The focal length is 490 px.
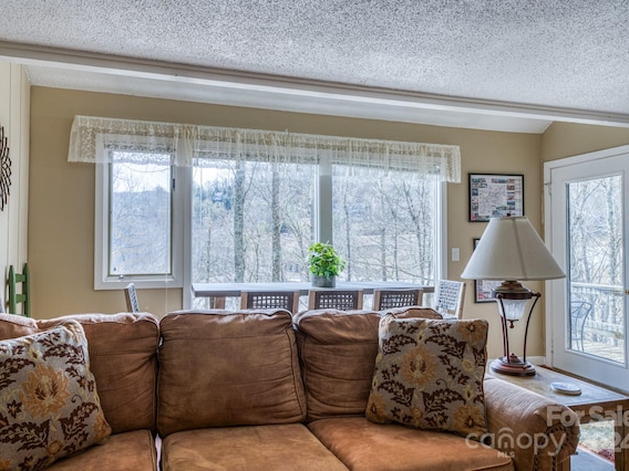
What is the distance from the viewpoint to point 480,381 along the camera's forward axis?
2.05m

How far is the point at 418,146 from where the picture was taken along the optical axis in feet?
15.2

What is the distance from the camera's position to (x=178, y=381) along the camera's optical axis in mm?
2023

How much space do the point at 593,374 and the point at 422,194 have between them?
2.23 meters

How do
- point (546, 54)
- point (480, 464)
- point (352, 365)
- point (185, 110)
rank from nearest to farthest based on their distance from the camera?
point (480, 464)
point (352, 365)
point (546, 54)
point (185, 110)

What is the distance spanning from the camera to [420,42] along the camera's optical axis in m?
2.46

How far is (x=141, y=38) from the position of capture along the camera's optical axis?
7.89 ft

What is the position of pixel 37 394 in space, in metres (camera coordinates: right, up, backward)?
(-0.92, -0.53, -1.62)

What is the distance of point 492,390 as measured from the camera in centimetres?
208

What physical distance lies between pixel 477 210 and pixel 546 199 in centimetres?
77

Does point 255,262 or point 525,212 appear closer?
point 255,262

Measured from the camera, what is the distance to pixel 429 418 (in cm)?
197

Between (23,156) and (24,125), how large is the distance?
0.23 meters

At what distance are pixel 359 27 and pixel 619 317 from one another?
140 inches

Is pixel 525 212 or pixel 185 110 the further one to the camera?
pixel 525 212

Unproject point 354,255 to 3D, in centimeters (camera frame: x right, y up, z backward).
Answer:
(37, -19, -453)

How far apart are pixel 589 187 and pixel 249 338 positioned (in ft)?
12.5

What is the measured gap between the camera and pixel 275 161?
13.8 ft

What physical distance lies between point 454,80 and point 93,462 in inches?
108

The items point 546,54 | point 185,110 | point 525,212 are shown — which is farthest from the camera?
point 525,212

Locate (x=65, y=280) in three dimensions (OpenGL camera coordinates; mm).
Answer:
(-1903, -343, -3744)

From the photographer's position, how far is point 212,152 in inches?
159

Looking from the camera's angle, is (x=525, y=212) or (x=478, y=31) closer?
(x=478, y=31)
